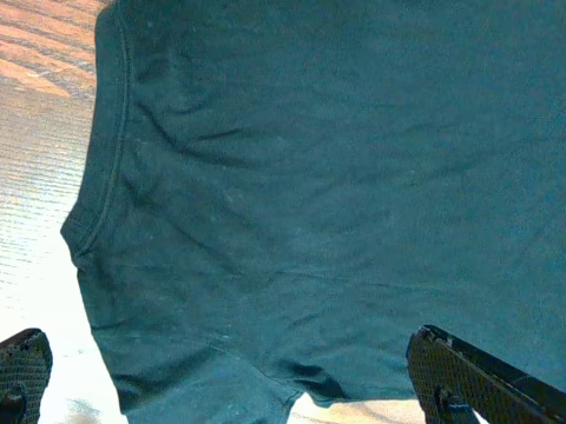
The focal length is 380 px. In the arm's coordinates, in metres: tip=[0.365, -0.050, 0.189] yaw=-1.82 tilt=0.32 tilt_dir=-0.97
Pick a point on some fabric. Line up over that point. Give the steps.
Fabric: at (341, 196)
Where the gripper would land: (173, 200)
Gap right in the picture ~ 0.133 m
Gap up in the picture ~ 0.000 m
Picture right, in the arm's axes = (cos(yaw), sin(yaw)) = (cos(-1.82), sin(-1.82)) = (-0.247, -0.969)
Picture up, in the arm's axes = (-sin(yaw), cos(yaw)) = (0.969, -0.247)
Move = gap right * picture right + gap up * picture up = 0.133 * (-0.247, -0.969) + 0.000 * (0.969, -0.247) = (-0.033, -0.129) m
Target = tip + move = (0.365, -0.050) + (-0.033, -0.129) = (0.332, -0.179) m
Length of the move = sqrt((-0.033)**2 + (-0.129)**2) = 0.133 m
Lined up to begin with (within 0.02 m)? 0.133 >= 0.02, so no
